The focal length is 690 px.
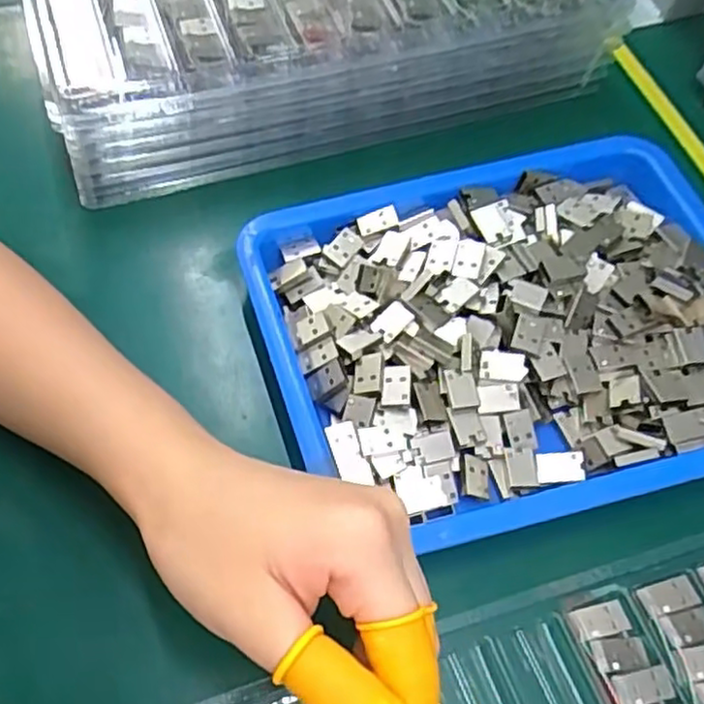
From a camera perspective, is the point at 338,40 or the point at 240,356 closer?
the point at 240,356

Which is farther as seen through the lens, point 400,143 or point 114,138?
point 400,143

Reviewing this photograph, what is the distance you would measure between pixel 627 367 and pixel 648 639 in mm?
112

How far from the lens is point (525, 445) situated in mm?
302

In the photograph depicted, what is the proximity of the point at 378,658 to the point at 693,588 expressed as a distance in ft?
0.51

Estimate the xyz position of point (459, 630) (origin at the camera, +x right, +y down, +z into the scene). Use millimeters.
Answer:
(41, 108, 264)

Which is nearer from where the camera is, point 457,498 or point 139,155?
point 457,498

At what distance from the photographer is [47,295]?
0.28 meters

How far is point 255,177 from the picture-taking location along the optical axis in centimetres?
38.3

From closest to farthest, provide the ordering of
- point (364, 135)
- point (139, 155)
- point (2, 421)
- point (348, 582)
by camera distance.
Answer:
1. point (348, 582)
2. point (2, 421)
3. point (139, 155)
4. point (364, 135)

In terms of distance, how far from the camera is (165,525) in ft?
0.68

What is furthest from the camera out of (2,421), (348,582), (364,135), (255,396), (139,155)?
(364,135)

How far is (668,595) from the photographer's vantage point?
276mm

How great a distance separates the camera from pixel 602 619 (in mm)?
268

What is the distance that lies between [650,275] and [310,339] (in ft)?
0.51

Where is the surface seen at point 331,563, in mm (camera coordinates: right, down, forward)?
(-6, 58, 183)

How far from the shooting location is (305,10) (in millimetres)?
374

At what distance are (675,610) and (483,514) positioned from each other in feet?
0.27

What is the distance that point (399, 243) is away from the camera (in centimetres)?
33.4

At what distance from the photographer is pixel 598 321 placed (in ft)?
1.08

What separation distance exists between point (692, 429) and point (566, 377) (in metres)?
0.05

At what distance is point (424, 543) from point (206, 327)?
148 mm

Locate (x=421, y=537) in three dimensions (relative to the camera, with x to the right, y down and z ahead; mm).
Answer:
(25, 70, 259)
